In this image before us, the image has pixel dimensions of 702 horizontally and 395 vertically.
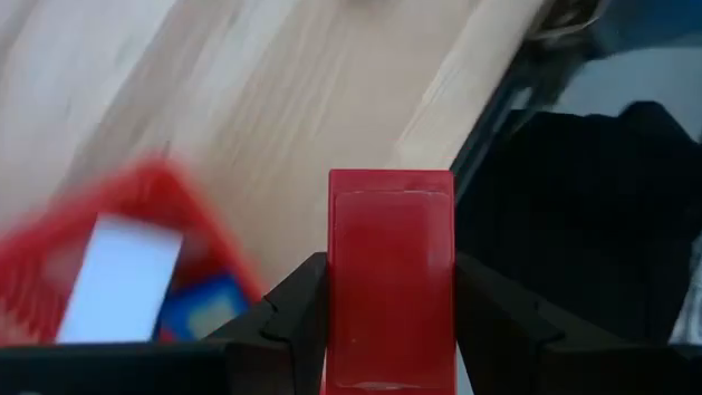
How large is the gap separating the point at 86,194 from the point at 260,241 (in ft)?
0.282

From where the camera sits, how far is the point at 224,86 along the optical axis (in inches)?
7.36

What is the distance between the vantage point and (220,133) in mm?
189

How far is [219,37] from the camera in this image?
0.182 meters

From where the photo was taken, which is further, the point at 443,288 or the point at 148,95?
the point at 148,95

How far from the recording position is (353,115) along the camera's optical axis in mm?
214

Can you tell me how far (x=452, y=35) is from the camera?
0.231 meters

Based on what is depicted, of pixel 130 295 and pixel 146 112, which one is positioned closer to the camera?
pixel 130 295

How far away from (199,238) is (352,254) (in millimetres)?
127

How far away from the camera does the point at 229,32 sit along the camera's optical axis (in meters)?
0.184

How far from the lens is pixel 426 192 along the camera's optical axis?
0.322 feet

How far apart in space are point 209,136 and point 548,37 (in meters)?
0.216

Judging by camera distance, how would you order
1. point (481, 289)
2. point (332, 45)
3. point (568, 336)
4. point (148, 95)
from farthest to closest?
point (332, 45), point (148, 95), point (481, 289), point (568, 336)

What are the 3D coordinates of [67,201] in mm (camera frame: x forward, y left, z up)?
(169, 133, -2)

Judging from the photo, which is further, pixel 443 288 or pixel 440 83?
pixel 440 83

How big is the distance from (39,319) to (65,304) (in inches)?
0.47

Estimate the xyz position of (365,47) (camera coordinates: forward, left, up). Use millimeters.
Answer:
(211, -9, 87)

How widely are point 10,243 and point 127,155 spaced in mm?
63

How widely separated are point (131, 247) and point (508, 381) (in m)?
0.151

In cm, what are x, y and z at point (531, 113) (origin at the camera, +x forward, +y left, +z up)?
(26.0, -13.1, 6.1)

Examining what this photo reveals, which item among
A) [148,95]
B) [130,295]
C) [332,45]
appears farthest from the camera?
[332,45]

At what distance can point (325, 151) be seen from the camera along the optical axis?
0.694 ft

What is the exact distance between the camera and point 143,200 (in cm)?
18.1
